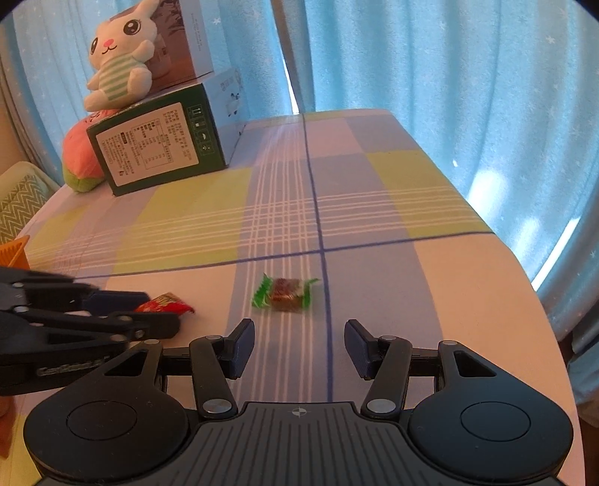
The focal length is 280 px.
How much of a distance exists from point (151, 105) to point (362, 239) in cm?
31.5

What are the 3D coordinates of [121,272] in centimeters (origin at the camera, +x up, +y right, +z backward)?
(-1.4, -18.5, -25.1)

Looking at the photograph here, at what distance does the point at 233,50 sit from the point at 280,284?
538mm

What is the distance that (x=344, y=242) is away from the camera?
0.777ft

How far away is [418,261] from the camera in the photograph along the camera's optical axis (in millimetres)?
210

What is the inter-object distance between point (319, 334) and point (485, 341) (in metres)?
0.12

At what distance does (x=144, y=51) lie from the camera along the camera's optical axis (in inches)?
10.65

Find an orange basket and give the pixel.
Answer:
(15, 252)

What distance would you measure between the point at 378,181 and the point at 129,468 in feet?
1.03

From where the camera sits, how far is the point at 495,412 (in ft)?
0.15

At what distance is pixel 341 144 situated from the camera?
377 mm

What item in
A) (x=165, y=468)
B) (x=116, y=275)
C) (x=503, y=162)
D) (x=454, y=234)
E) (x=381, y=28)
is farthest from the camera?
(x=503, y=162)

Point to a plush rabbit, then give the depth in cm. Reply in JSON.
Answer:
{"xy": [120, 56], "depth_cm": 25.9}

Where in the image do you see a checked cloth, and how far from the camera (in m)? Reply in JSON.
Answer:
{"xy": [195, 221], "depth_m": 0.290}

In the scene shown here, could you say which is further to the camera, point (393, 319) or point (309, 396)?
point (393, 319)

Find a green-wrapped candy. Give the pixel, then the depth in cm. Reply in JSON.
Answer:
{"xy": [285, 294], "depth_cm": 19.3}

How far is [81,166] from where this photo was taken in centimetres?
35.5

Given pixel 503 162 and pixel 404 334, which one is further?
pixel 503 162

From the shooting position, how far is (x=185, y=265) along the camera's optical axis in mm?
244

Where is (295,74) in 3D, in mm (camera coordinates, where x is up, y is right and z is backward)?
(381, -8, -489)

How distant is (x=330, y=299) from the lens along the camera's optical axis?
0.20 m

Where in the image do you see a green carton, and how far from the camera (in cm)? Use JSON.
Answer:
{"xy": [157, 148], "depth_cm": 33.5}
